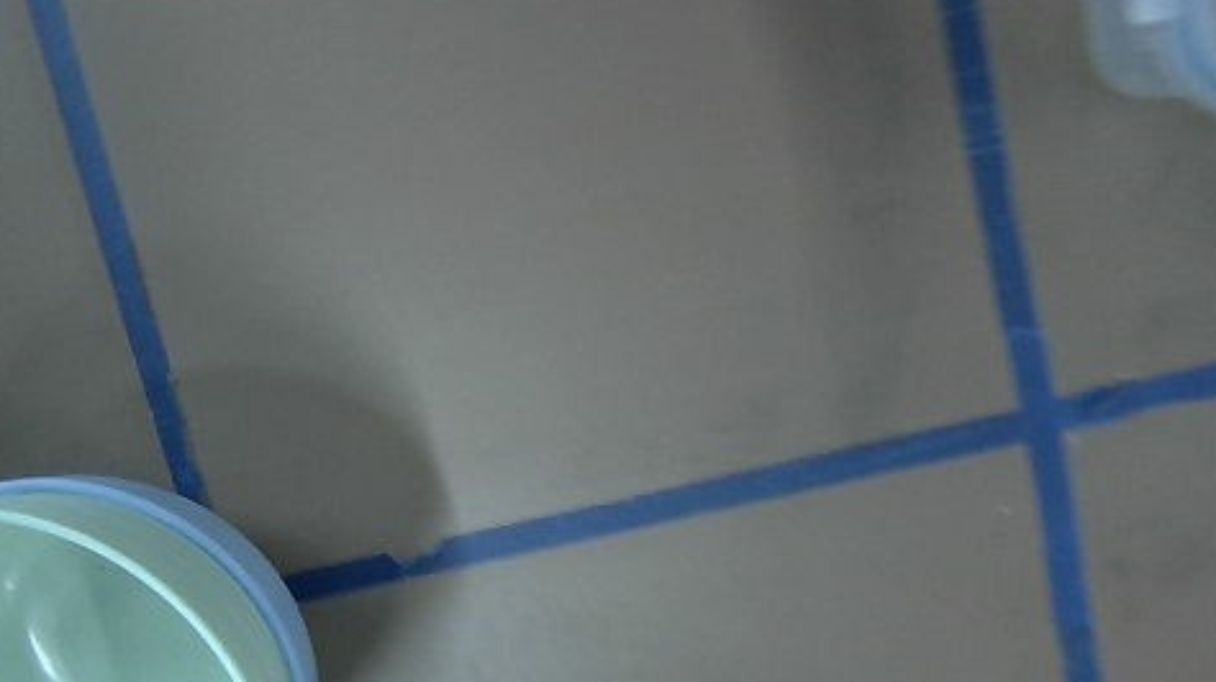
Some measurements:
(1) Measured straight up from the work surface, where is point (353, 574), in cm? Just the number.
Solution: 0.0
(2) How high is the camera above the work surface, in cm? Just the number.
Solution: 33.8
